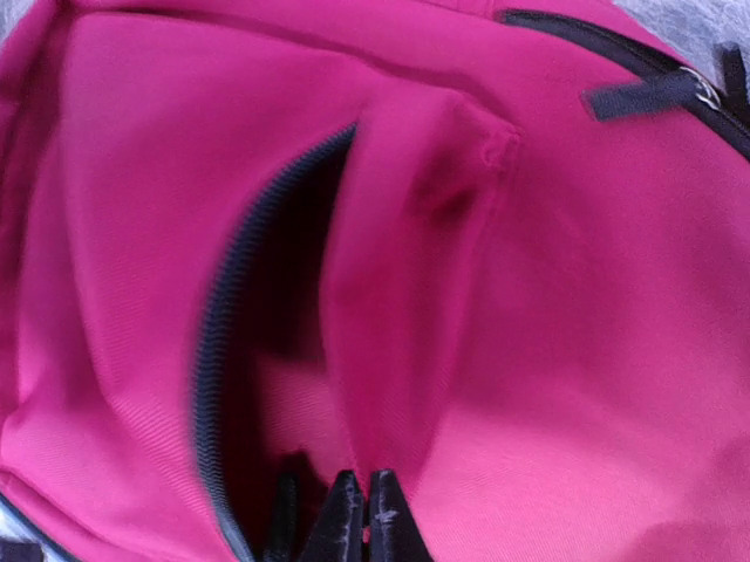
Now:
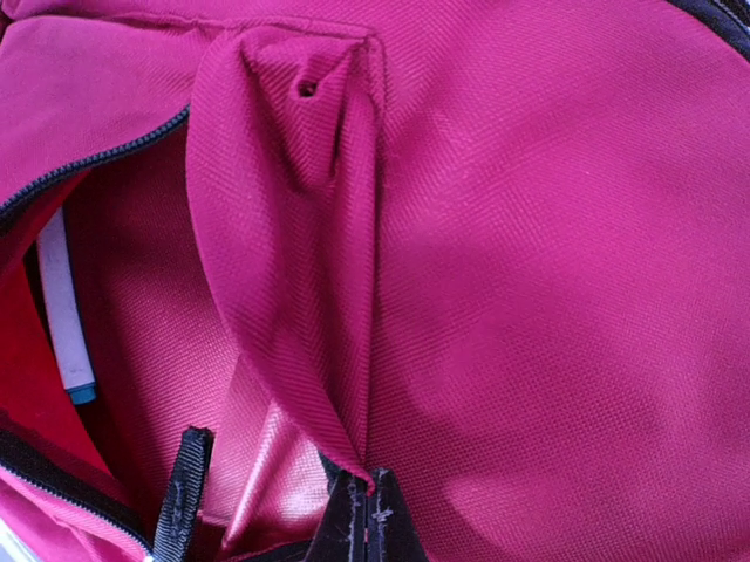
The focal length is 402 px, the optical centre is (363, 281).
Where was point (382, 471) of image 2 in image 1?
on the gripper
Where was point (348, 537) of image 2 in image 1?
on the gripper
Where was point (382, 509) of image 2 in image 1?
on the gripper
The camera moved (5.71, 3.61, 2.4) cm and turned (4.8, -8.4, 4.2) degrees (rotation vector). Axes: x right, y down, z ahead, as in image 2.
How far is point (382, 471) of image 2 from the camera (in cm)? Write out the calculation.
In image 1: it moves with the camera, so can't triangulate
Depth ≈ 8.7 cm
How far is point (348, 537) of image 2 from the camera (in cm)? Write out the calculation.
In image 1: it moves with the camera, so can't triangulate
Depth ≈ 6.4 cm
